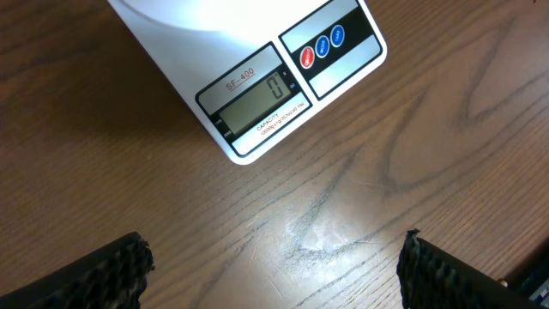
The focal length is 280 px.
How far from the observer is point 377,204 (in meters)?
0.24

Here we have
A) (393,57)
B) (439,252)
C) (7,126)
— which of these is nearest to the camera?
(439,252)

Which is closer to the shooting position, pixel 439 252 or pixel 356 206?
pixel 439 252

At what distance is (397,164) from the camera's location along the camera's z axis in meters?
0.24

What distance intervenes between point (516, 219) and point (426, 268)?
10.29 inches

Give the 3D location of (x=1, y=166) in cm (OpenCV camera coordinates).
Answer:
(-18.8, 0.8, 18.9)

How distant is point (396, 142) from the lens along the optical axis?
240mm

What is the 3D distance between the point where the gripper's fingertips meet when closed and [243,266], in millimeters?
141

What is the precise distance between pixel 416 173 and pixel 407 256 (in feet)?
0.55

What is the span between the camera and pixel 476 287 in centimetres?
6.5

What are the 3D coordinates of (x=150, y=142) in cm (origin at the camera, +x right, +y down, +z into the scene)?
(-9.3, -0.9, 20.5)

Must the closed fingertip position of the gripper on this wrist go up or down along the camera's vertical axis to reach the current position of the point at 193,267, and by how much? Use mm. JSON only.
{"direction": "down", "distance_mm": 53}

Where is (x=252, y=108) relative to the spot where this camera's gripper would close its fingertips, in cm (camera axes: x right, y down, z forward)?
(-1.6, -6.7, 10.3)

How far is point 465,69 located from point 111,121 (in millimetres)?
298

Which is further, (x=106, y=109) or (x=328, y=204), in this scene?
(x=328, y=204)

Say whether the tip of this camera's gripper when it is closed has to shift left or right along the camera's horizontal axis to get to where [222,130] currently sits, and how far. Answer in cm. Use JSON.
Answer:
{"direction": "left", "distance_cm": 3.7}

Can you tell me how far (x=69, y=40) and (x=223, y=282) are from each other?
20.9 centimetres

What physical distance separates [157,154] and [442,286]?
0.623 ft

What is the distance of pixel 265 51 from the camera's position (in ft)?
0.64

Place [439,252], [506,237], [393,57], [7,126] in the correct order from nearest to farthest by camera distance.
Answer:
[439,252], [7,126], [393,57], [506,237]

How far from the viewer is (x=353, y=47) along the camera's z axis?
0.21m

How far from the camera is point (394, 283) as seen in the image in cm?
24.7

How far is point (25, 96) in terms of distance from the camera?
18.9 cm

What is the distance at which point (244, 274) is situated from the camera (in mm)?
222

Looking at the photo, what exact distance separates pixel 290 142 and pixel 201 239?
0.10m

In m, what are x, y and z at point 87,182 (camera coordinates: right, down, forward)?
(-0.136, 0.020, 0.198)
